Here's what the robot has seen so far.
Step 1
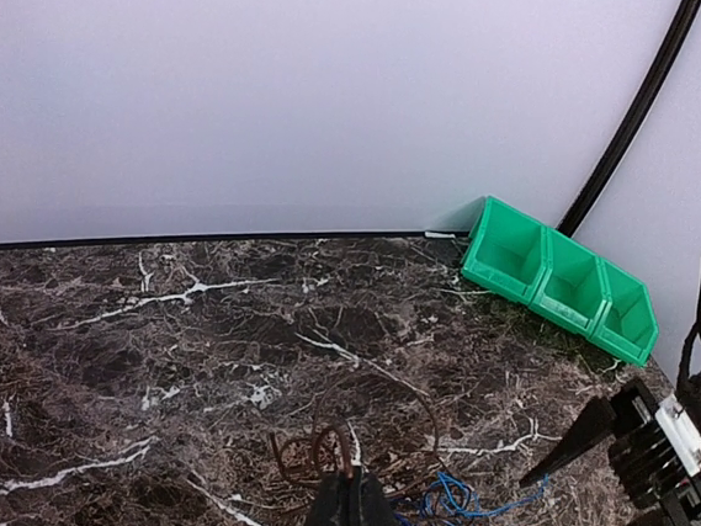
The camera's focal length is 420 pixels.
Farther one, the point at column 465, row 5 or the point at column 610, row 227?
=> The point at column 610, row 227
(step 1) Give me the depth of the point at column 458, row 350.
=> About 53.5 cm
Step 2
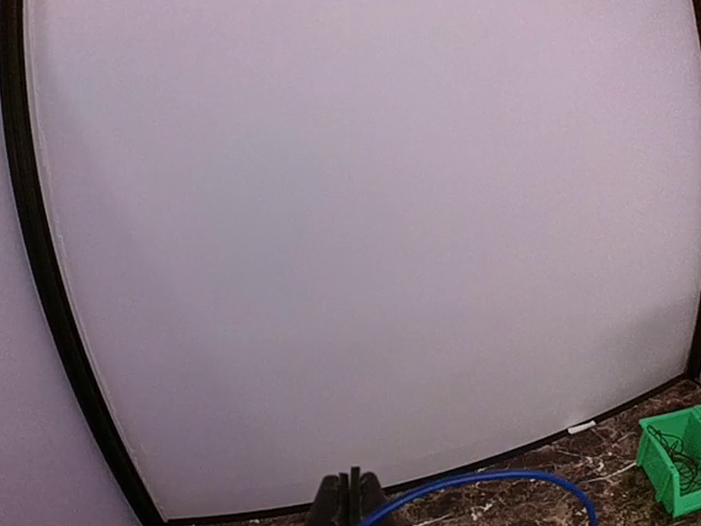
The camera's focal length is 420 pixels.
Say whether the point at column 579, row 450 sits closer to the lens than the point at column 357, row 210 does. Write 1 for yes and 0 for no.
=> 0
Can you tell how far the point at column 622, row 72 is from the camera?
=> About 56.6 cm
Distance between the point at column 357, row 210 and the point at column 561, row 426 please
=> About 58.4 cm
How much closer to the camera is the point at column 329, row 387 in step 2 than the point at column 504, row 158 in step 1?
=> 10.3 cm
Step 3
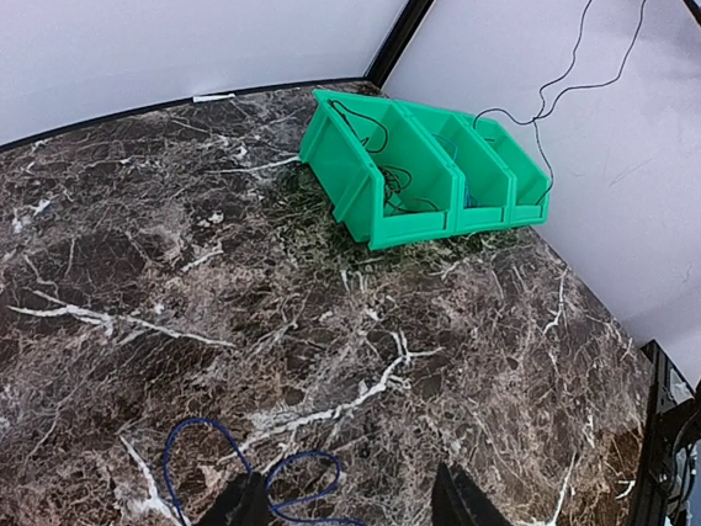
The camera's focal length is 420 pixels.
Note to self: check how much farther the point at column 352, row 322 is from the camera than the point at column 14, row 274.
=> About 11.9 cm
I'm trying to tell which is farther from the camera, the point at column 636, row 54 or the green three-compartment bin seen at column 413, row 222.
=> The point at column 636, row 54
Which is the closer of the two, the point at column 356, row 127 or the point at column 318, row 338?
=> The point at column 318, row 338
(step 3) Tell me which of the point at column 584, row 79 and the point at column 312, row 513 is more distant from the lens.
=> The point at column 584, row 79
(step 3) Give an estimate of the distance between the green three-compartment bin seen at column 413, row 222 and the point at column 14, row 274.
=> About 35.7 cm
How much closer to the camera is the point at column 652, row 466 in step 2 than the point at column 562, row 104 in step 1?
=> 14.3 cm
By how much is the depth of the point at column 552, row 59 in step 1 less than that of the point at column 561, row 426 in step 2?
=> 14.0 cm
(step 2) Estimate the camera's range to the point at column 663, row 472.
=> About 46.3 cm
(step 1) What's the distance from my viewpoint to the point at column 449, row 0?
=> About 46.0 cm
